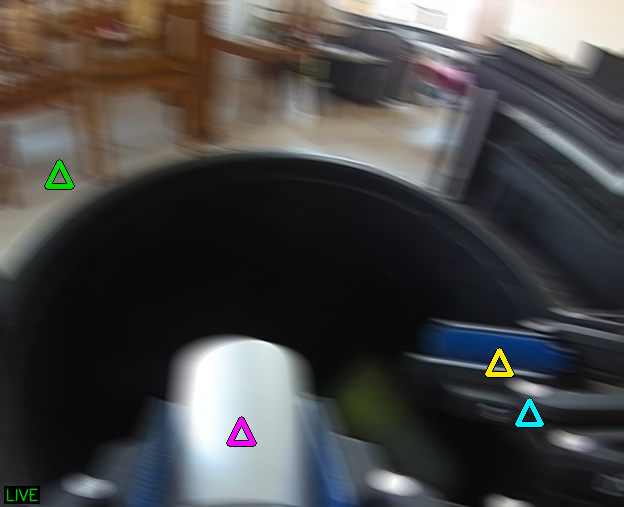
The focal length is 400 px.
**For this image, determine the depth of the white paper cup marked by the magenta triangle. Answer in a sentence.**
The camera sees the white paper cup marked by the magenta triangle at a depth of 3.6 inches.

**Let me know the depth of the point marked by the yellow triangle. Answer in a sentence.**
In this image, the depth of the point marked by the yellow triangle is roughly 5.8 inches.

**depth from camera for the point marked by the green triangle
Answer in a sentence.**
The point marked by the green triangle has a depth from the camera of 59.1 inches.

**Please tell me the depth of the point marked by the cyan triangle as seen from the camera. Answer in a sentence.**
Along the camera's viewing axis, the point marked by the cyan triangle is 4.1 inches out.

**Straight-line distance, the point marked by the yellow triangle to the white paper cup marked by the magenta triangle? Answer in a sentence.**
The distance of the point marked by the yellow triangle from the white paper cup marked by the magenta triangle is about 4.3 inches.

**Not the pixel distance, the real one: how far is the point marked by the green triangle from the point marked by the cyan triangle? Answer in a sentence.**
The actual distance between the point marked by the green triangle and the point marked by the cyan triangle is close to 73.3 inches.

